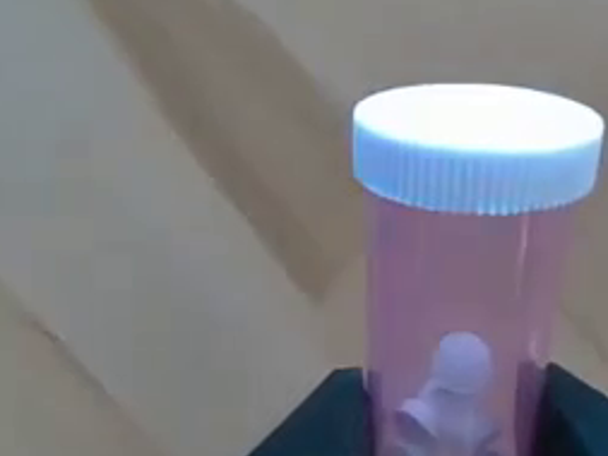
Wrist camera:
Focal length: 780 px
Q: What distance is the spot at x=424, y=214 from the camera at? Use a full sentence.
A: The distance between the lens and the spot at x=424, y=214 is 0.082 meters.
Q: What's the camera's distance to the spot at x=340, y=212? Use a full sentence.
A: The range from the camera to the spot at x=340, y=212 is 0.147 meters.
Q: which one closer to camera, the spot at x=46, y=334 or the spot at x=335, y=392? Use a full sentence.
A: In this photo, of the spot at x=46, y=334 and the spot at x=335, y=392, the one closer to the camera is the spot at x=335, y=392.
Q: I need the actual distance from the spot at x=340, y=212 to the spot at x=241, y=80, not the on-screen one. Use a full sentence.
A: The estimated distance from the spot at x=241, y=80 to the spot at x=340, y=212 is 0.031 meters.
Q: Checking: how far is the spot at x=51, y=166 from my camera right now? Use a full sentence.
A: The distance from the camera to the spot at x=51, y=166 is 0.165 meters.
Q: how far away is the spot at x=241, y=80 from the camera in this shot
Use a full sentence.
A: The image puts the spot at x=241, y=80 at a depth of 0.148 meters.
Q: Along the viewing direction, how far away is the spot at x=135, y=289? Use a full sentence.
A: The z-distance from the camera to the spot at x=135, y=289 is 0.164 meters.
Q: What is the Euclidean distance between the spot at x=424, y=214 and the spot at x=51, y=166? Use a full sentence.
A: The spot at x=51, y=166 lies at a distance from the spot at x=424, y=214 of about 0.105 meters.
